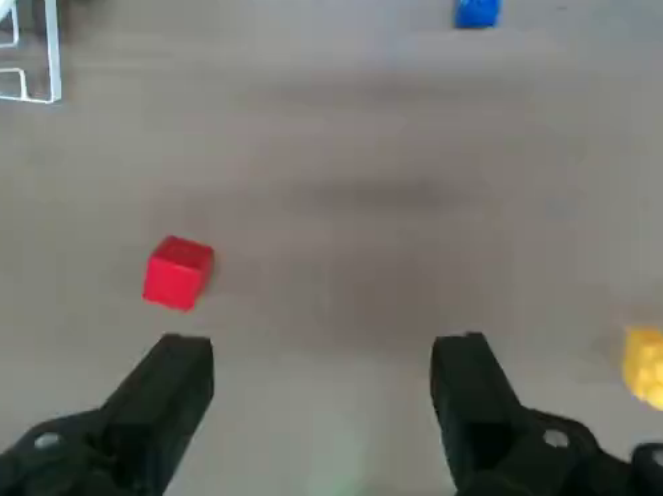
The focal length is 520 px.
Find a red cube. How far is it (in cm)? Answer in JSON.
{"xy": [181, 262], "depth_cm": 48.4}
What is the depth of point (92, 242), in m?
0.528
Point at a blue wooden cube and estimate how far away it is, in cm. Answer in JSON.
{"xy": [477, 4], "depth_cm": 41.3}
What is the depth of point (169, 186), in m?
0.507
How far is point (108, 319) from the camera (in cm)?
55.5
